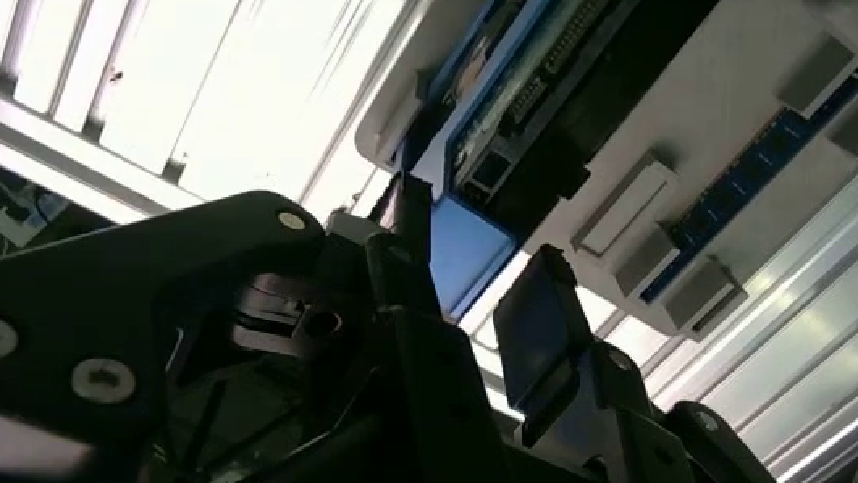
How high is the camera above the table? 29.3 cm
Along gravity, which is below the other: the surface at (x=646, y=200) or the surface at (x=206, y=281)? the surface at (x=646, y=200)
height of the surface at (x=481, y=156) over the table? 15.5 cm
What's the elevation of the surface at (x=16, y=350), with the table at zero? 24.1 cm
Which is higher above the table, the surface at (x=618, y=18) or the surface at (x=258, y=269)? the surface at (x=258, y=269)
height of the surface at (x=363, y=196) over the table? 0.0 cm
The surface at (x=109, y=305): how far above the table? 22.9 cm
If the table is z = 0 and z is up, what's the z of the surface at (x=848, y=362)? 0.0 cm
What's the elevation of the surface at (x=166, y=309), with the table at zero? 22.4 cm
